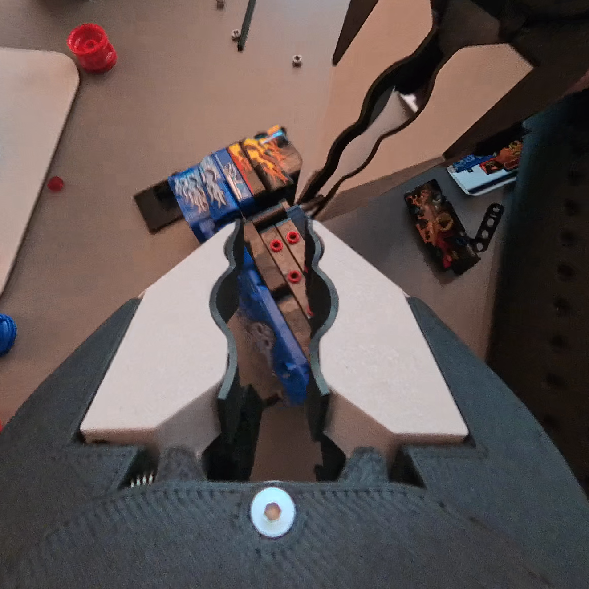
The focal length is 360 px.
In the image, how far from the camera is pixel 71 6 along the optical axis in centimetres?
28.5

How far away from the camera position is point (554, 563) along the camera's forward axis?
0.05 m

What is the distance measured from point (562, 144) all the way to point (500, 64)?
0.14 meters

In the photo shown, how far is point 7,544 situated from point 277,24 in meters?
0.35

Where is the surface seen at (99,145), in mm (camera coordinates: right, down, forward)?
(-152, -118, 259)

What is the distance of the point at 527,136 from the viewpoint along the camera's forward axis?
0.25 metres

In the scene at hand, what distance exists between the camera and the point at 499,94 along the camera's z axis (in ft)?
0.43

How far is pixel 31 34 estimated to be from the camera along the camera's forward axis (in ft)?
0.92

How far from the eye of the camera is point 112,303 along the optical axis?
0.23 meters

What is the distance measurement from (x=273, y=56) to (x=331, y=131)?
6.99 inches

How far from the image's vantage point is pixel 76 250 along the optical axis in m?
0.24

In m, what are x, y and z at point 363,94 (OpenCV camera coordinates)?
(0.028, -0.086, 0.145)

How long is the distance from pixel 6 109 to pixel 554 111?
16.02 inches

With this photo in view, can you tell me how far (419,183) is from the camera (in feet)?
0.83

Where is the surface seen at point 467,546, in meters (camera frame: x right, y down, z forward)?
(0.022, 0.031, 0.051)

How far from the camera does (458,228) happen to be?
8.89 inches
